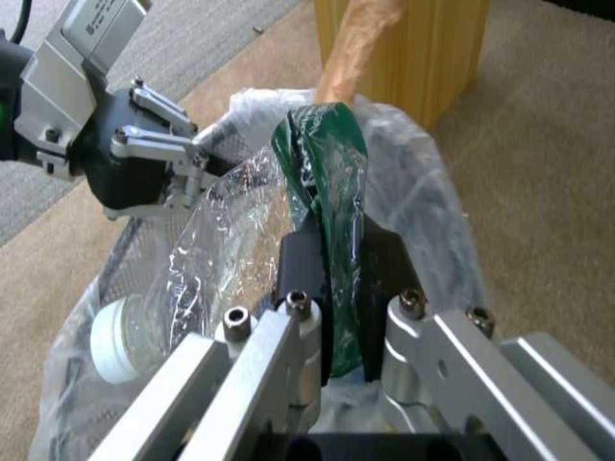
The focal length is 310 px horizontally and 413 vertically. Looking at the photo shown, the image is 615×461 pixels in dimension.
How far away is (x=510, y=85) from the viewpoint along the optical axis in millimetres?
693

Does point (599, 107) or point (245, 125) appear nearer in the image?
point (245, 125)

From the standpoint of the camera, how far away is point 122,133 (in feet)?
0.558

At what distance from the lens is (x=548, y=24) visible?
75.1 centimetres

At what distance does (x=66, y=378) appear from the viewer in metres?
0.177

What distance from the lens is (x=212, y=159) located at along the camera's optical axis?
0.214 m

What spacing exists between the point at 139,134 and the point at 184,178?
0.104ft

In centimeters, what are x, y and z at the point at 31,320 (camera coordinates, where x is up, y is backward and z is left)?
(-15.0, -68.9, 62.0)

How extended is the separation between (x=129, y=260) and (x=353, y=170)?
0.161 meters

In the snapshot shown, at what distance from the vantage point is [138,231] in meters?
0.203

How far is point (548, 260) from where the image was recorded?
460 mm

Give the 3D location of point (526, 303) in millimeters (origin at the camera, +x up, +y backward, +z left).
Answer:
(-77, -437, -308)

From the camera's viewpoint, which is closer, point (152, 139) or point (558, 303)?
point (152, 139)

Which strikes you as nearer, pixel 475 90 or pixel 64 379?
pixel 64 379

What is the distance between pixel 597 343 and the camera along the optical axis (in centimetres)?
39.8

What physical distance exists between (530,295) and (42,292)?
979 mm

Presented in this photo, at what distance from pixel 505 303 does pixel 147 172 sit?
1.543 ft

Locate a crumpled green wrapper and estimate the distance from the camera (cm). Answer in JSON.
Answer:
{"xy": [327, 168], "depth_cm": 11.3}

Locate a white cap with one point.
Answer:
[118, 342]
